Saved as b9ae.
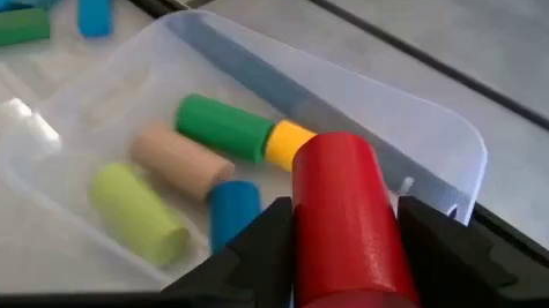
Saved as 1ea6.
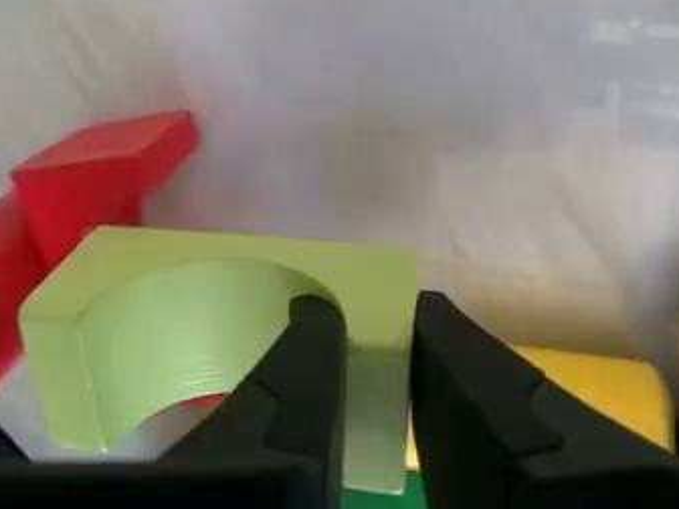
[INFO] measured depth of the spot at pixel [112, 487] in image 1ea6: 4 cm
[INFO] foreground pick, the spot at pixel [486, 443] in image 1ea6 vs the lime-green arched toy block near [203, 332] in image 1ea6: the spot at pixel [486, 443] in image 1ea6
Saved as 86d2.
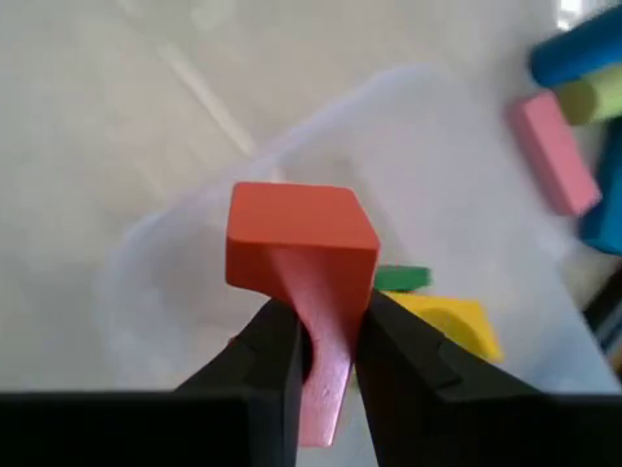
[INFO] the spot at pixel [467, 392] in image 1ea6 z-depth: 8 cm
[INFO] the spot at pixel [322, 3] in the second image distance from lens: 13 cm
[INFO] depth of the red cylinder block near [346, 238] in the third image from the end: 8 cm
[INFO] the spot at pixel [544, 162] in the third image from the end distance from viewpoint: 135 cm
